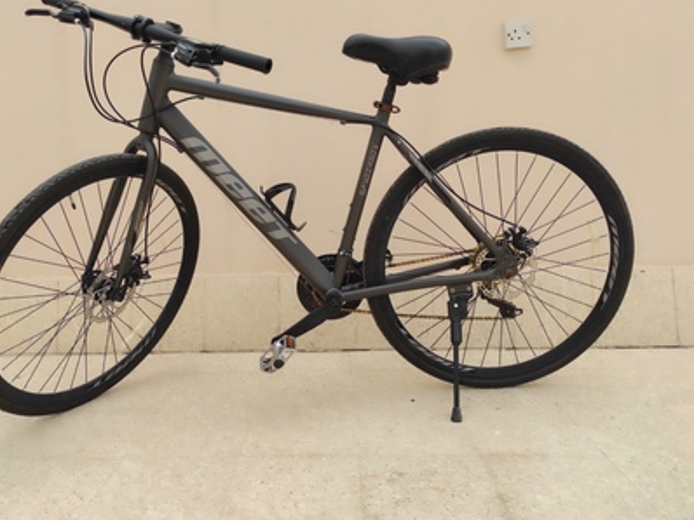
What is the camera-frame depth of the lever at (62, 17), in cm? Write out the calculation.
Edge pixels: (25, 10), (93, 22)
Actual size across the view ≈ 16.2 cm
Size in pixels = √((93 − 25)² + (22 − 10)²) = 69 px
Focal length ≈ 580 px
Depth = focal length × actual size ÷ size in pixels = 580 × 16.2 ÷ 69 = 136.2 cm
